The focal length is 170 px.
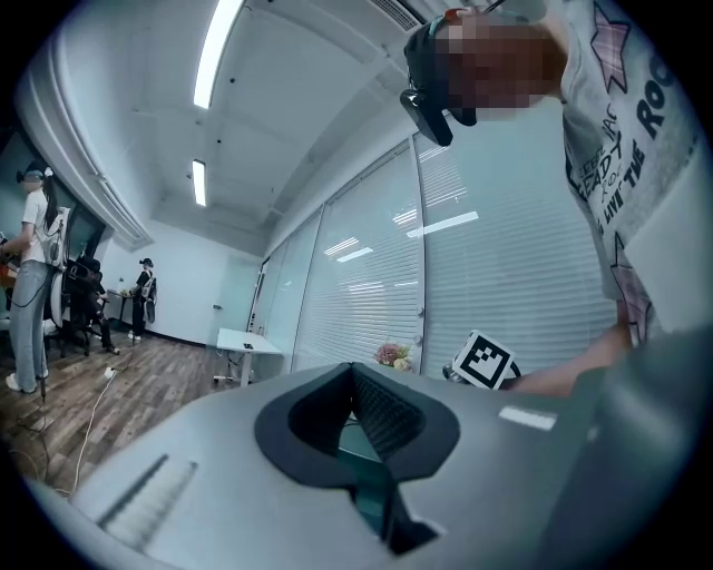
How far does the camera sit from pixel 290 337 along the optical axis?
1485 millimetres

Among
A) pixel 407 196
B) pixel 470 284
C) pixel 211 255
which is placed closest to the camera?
pixel 470 284

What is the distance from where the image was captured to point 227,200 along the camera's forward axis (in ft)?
10.606

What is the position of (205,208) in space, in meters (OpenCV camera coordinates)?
(-3.729, -1.854, 3.187)

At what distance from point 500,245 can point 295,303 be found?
1.599m

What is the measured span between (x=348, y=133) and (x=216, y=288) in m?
4.171

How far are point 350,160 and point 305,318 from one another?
5.589 feet

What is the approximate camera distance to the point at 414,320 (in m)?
0.628

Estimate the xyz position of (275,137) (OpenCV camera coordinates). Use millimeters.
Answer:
(-1172, -2157, 1897)

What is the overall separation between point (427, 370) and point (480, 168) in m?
0.878

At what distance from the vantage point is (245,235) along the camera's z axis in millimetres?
3878

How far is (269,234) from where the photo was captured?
14.145ft

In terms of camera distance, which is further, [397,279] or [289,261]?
[289,261]

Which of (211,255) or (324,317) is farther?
(211,255)

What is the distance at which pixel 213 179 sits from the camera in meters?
2.552

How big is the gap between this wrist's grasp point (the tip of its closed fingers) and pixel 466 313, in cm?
54.2

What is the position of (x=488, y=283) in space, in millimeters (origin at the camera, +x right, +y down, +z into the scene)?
(442, 2, 473)

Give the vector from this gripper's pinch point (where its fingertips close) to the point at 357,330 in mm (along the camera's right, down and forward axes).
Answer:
(3, 195, 751)

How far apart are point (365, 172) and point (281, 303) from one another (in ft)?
5.591

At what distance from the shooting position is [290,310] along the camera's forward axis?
1.669m

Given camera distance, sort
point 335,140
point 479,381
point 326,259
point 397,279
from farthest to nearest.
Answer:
point 335,140, point 326,259, point 397,279, point 479,381

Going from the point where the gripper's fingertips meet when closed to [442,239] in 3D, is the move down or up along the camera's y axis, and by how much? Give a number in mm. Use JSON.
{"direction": "up", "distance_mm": 231}

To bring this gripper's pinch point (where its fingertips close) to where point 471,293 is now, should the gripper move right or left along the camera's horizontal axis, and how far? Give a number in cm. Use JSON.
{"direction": "right", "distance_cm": 39.0}

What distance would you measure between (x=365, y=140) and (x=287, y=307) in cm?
200.6

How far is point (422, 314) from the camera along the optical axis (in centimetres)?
60.7

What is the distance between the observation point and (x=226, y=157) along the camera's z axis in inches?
83.69

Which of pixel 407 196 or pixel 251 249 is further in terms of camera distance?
pixel 251 249
